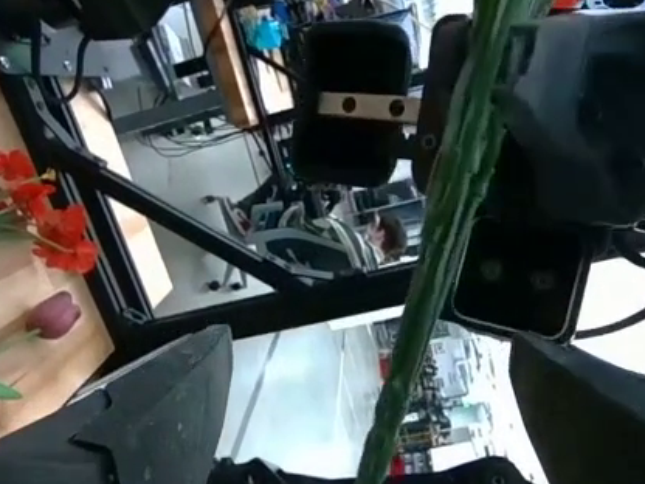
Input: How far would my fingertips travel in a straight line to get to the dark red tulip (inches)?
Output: 16.9
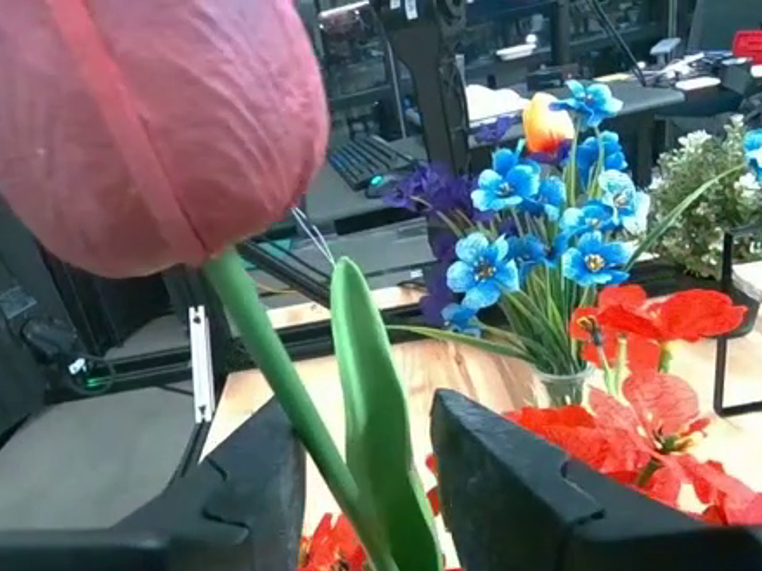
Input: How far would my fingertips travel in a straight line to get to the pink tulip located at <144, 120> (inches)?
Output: 2.6
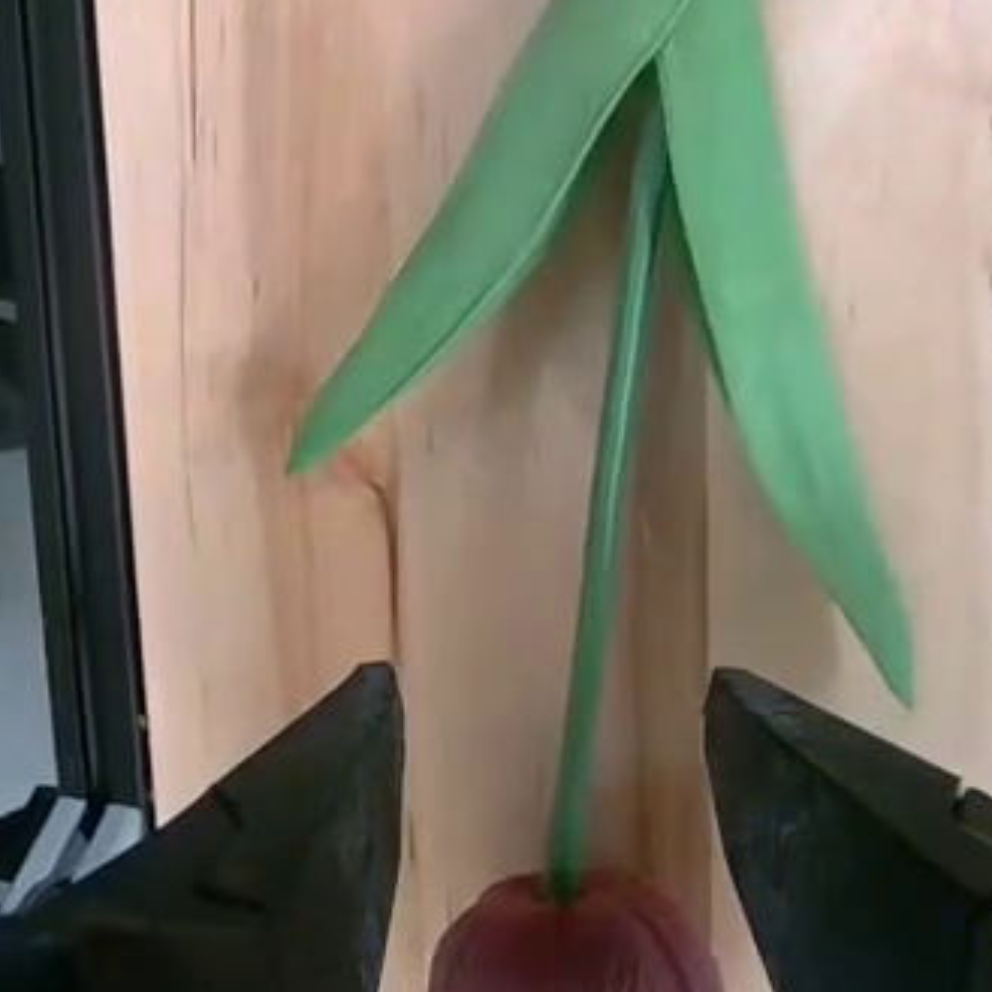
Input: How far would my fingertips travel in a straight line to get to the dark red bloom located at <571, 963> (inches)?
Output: 1.3
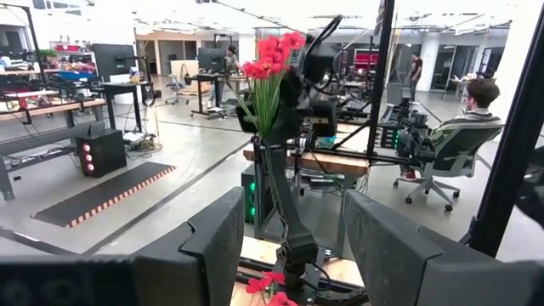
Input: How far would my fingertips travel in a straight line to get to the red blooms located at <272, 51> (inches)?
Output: 13.6
